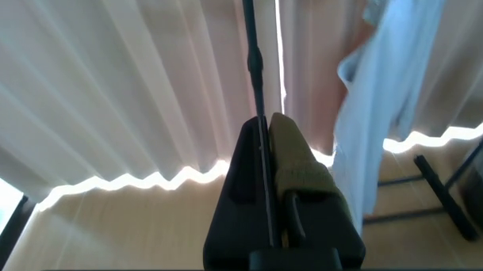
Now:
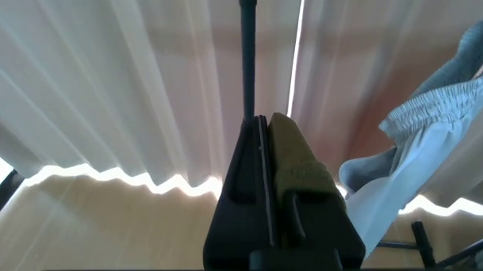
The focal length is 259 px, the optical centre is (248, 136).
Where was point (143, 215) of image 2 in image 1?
[162, 210]
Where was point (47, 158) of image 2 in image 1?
[56, 178]
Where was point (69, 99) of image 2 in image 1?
[71, 107]
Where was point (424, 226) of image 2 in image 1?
[426, 158]
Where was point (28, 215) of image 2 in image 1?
[48, 238]
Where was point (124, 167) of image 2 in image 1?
[134, 171]
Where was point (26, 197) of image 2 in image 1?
[40, 225]
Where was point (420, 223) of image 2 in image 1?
[422, 156]
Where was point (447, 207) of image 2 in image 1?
[440, 136]
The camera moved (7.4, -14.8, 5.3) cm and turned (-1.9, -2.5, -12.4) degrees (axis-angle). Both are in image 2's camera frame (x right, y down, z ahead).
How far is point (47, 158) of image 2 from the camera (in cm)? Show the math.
Match in image 1: (56, 178)
Lens distortion: small
Without the rotation = (56, 178) rotated by (1.9, 2.5, 12.4) degrees = (70, 129)
Shift in y = 129 - 158 = -29 px
Pixels from centre = 129 - 136 = -7 px
Depth = (focal length × move down - pixels from centre × move ahead) / shift = (259 × (-14.8) - (-7) × 5.3) / (-29) = (-3833.2 - (-37.1)) / (-29) = -3796.1 / (-29) = 130.9 cm
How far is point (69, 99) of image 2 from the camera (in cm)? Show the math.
Match in image 1: (71, 107)
Lens distortion: small
Without the rotation = (71, 107) rotated by (1.9, 2.5, 12.4) degrees = (97, 64)
Shift in y = 64 - 99 = -35 px
Pixels from centre = 64 - 136 = -72 px
Depth = (focal length × move down - pixels from centre × move ahead) / shift = (259 × (-14.8) - (-72) × 5.3) / (-35) = (-3833.2 - (-381.6)) / (-35) = -3451.6 / (-35) = 98.6 cm
